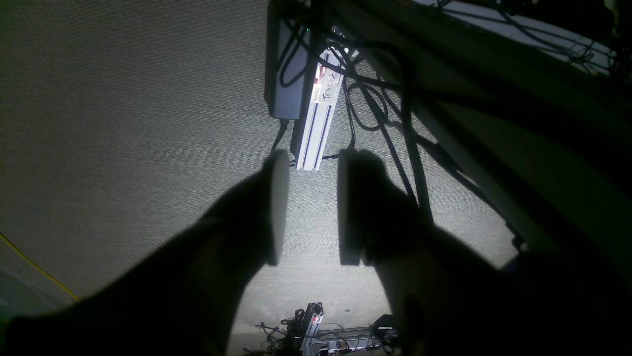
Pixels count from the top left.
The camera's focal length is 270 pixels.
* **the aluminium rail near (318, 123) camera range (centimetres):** 62
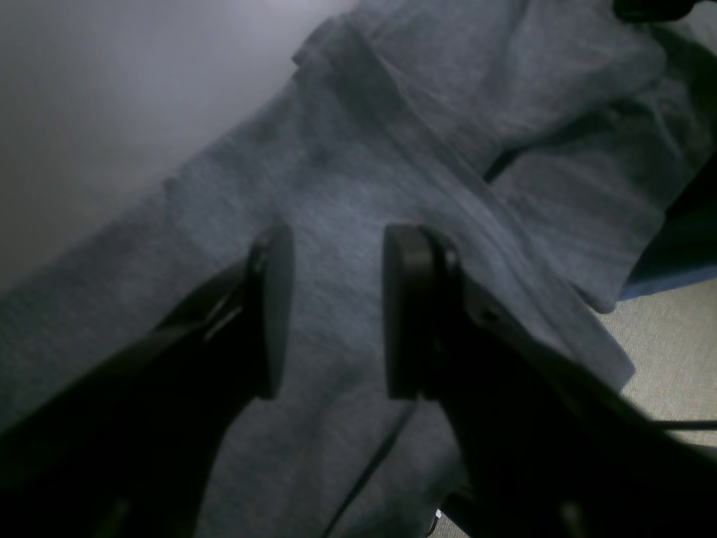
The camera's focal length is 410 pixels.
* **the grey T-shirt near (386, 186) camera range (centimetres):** 22
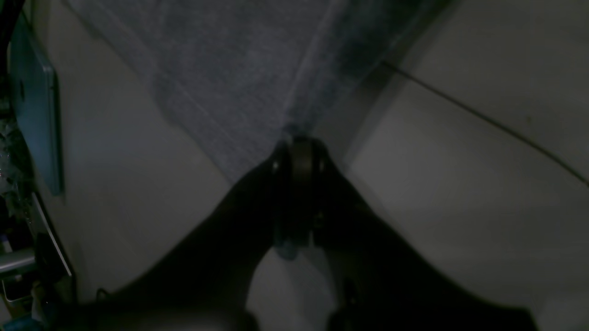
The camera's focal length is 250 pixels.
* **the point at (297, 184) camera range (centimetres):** 9
